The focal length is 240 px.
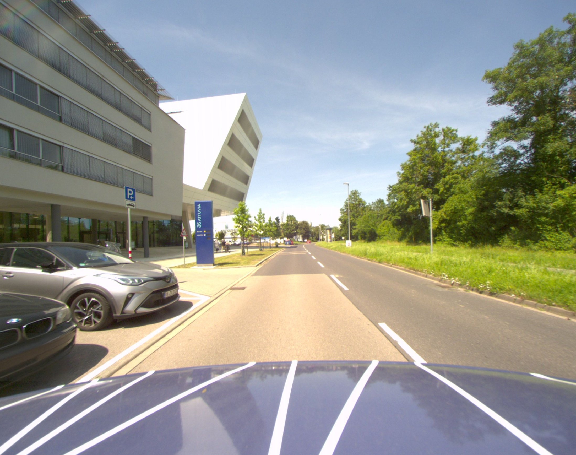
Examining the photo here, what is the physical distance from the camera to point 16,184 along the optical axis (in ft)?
45.4

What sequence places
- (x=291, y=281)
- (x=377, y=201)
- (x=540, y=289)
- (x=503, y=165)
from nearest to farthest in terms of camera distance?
1. (x=540, y=289)
2. (x=291, y=281)
3. (x=503, y=165)
4. (x=377, y=201)

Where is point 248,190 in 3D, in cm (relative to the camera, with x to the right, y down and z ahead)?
(-871, -796, 5306)

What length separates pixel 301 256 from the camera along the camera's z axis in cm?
2102

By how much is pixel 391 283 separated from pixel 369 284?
0.84 m

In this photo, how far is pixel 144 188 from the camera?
2377 cm

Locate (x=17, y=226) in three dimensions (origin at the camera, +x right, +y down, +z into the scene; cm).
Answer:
(-3519, 3, 3222)

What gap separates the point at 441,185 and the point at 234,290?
29.6 meters

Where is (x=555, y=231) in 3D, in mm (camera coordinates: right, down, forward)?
(19553, 299, 16835)

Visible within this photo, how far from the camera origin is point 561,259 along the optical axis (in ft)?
37.5

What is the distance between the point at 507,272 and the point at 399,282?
315 centimetres

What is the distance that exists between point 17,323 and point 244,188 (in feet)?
164

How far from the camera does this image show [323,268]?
501 inches

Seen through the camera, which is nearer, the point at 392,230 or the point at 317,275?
the point at 317,275

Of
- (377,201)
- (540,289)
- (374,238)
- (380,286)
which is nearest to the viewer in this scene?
(540,289)

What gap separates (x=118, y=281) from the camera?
4.42 meters

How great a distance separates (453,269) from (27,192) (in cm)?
2238

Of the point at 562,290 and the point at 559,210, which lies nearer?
the point at 562,290

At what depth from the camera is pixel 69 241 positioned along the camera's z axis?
31031 millimetres

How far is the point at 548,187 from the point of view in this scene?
1820cm

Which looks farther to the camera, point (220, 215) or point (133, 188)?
point (220, 215)

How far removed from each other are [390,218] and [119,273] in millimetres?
59541

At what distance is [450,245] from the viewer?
25.0 meters
